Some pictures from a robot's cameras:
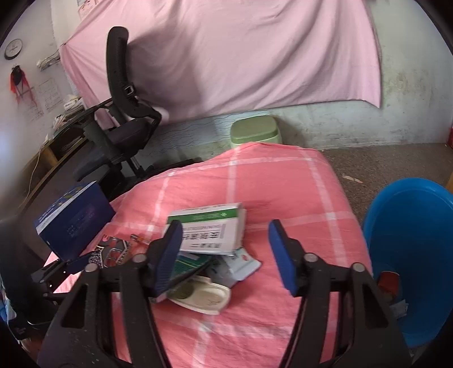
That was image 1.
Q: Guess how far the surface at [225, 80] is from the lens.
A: 76.5 cm
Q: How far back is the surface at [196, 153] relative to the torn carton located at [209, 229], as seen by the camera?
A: 102.5 cm
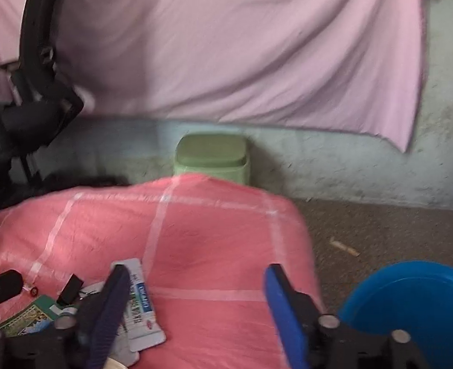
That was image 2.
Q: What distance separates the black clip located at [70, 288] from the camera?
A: 16.0 cm
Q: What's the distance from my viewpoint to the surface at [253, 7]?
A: 70.4 cm
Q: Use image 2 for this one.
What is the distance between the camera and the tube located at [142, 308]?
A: 15.1 cm
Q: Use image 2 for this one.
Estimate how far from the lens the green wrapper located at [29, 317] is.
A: 13.0 cm
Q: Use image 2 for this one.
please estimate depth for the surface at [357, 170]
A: 101.9 cm
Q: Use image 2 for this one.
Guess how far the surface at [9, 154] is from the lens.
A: 50.3 cm
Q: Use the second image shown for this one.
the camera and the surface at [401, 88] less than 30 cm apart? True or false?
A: false
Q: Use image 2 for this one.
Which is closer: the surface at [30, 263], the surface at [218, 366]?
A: the surface at [218, 366]
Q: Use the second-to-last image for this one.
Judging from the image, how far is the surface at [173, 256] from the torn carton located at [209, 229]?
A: 5.5 cm
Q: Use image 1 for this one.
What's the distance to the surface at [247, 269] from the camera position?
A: 12.8 cm
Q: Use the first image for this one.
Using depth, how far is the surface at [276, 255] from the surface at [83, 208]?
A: 28.2 cm
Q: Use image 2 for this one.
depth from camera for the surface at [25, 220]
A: 22.3 cm
